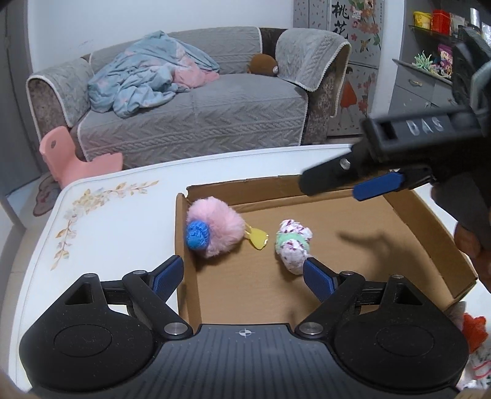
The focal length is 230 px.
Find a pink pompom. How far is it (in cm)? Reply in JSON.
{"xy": [226, 223], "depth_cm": 23.6}
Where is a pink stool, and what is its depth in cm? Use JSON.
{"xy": [57, 149], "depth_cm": 68.4}
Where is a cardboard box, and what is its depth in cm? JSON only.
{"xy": [380, 237], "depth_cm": 26.8}
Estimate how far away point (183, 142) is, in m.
1.021
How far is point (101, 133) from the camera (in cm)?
85.8
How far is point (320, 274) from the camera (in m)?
0.117
